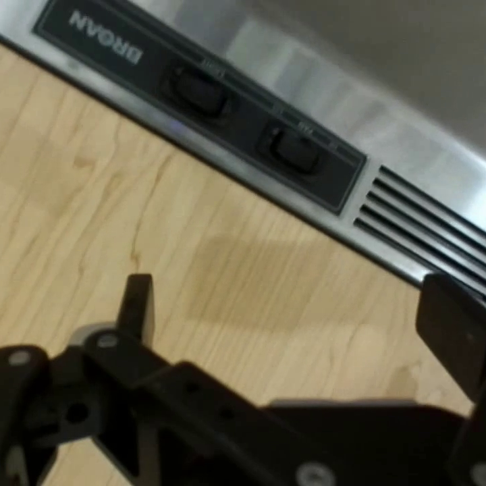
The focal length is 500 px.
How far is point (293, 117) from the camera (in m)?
0.21
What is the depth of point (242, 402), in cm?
8.9
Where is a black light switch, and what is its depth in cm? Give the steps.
Location: (295, 150)
Opposite edges: (273, 140), (317, 162)
Span in pixels = sqrt((317 - 273)^2 + (162 - 140)^2) = 49 px
Real span: about 2.1 cm
Depth = focal length * real span / span in pixels = 500 * 2.1 / 49 = 21.4 cm
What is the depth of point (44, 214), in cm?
19.0
